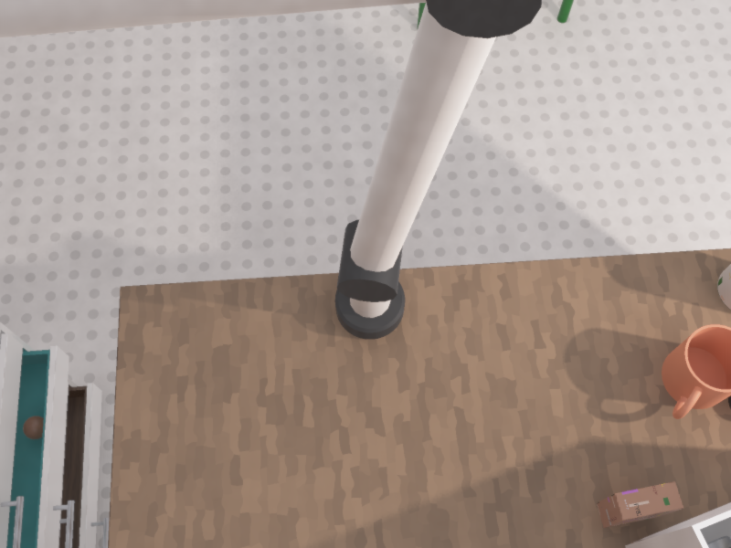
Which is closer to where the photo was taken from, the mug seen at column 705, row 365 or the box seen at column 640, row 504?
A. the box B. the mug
A. the box
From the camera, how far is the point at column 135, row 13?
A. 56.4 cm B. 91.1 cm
A. 56.4 cm
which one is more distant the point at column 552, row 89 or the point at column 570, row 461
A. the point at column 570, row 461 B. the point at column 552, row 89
B. the point at column 552, row 89
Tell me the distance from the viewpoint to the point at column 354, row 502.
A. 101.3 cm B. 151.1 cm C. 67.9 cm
A. 101.3 cm
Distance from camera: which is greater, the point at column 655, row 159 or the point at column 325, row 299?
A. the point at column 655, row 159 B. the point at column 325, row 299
A. the point at column 655, row 159
